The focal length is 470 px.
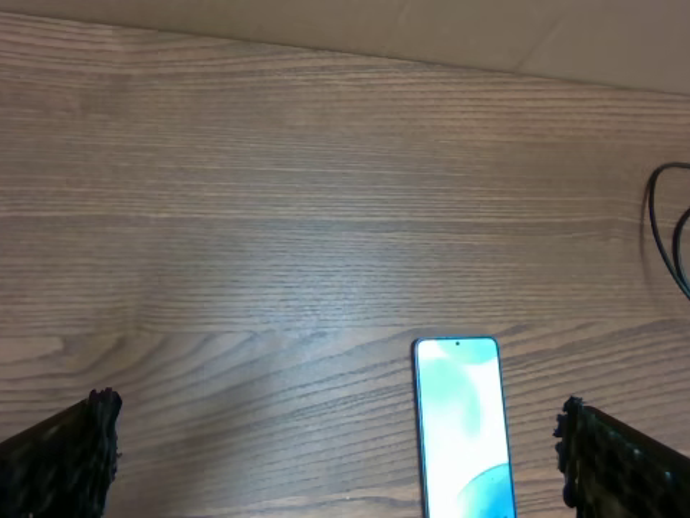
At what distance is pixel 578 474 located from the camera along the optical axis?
0.091m

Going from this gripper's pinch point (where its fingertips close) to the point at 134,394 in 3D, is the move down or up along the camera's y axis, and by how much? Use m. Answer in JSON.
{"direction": "down", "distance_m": 0.062}

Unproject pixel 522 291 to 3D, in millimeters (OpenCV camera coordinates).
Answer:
(161, 29, 423)

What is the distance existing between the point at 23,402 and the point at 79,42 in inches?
10.99

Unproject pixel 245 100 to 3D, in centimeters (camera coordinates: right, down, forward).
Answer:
(-8.5, -13.6, 39.9)

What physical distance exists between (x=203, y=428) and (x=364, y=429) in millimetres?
120

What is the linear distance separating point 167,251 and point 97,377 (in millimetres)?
101

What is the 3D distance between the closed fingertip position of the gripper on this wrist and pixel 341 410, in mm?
277

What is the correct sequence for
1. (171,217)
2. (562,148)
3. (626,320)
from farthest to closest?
(562,148), (626,320), (171,217)

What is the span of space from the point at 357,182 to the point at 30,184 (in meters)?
0.252

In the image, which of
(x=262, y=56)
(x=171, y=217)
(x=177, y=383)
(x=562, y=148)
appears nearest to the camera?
(x=177, y=383)

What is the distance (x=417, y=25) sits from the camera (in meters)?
0.410

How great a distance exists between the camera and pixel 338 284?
382mm

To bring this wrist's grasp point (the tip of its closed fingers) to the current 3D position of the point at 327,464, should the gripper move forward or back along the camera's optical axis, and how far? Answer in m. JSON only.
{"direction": "forward", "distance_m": 0.253}

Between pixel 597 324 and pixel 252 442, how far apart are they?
0.326 metres

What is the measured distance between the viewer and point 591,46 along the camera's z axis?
450 mm

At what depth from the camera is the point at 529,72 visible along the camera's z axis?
482 millimetres

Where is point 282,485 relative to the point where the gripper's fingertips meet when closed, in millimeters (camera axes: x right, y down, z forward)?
(-44, 130, 242)

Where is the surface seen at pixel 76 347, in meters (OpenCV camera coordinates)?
(-0.188, 0.062, 0.324)

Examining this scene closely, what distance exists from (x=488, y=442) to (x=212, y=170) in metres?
0.312

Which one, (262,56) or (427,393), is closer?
(427,393)

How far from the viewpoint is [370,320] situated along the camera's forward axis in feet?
1.252

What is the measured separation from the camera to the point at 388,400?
1.215ft

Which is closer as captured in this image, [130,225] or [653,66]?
[130,225]

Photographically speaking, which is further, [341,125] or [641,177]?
[641,177]

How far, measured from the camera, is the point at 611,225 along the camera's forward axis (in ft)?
1.526

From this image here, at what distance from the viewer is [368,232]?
400mm
